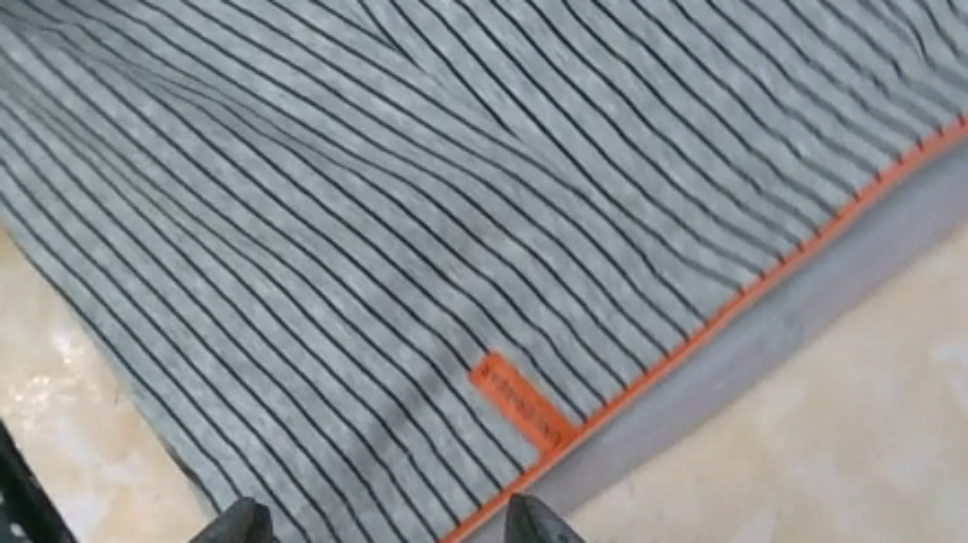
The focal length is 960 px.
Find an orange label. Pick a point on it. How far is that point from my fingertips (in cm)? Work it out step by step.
Where the fingertips would meet: at (388, 518), depth ~ 14.9 cm
Orange label: at (526, 407), depth ~ 23.3 cm
Forward = object depth - fingertip depth = 23.3 - 14.9 = 8.4 cm
Right of the fingertips ~ 3.1 cm
Down from the fingertips ~ -1.5 cm
Distance = sqrt(forward**2 + right**2 + down**2) = sqrt(8.4**2 + 3.1**2 + (-1.5)**2) = 9.1 cm
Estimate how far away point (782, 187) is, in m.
0.235
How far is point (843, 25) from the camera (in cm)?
23.8
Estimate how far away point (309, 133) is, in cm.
25.6
